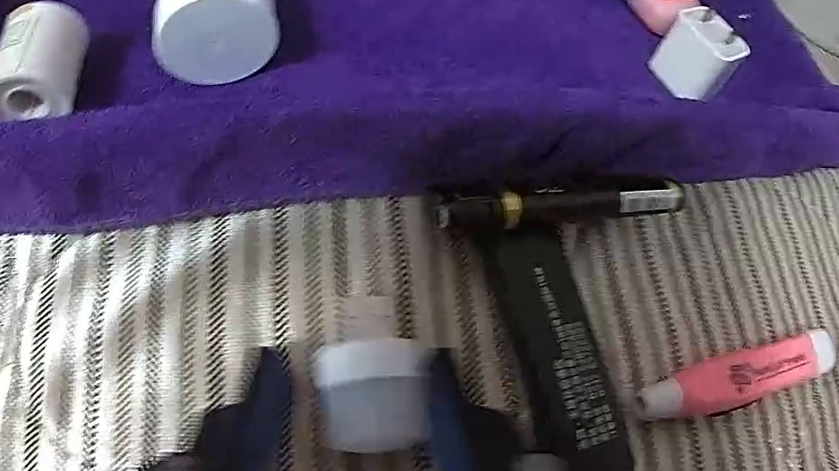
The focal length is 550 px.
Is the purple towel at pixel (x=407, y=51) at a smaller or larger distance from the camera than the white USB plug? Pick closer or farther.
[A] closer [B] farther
B
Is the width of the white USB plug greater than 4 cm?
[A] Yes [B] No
B
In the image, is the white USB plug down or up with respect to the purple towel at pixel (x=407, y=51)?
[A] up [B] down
B
